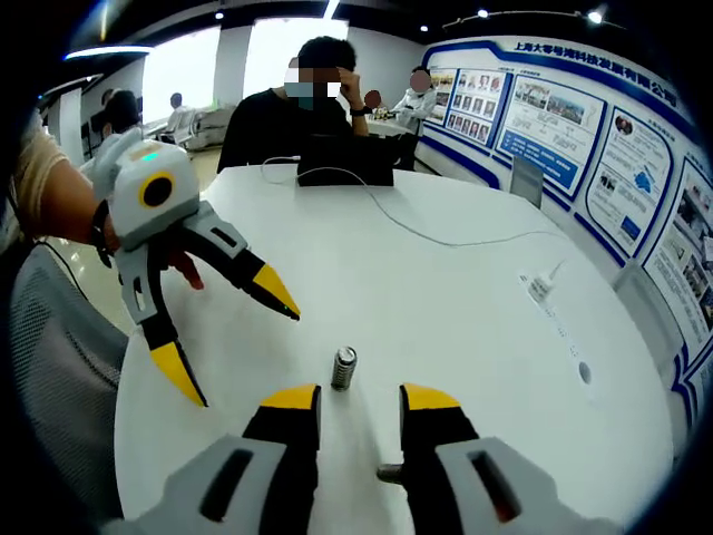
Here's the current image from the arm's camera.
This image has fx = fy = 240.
Q1. Which of these two is further from the camera: the spot at pixel [425, 330], the spot at pixel [486, 272]?
[1] the spot at pixel [425, 330]
[2] the spot at pixel [486, 272]
A1. 2

Q2. What's the depth of the spot at pixel [235, 340] in this frame?
[1] 38cm
[2] 10cm
[3] 20cm
[4] 73cm
A2. 3

Q3. Let me know the depth of the spot at pixel [371, 443].
[1] 7cm
[2] 15cm
A3. 2

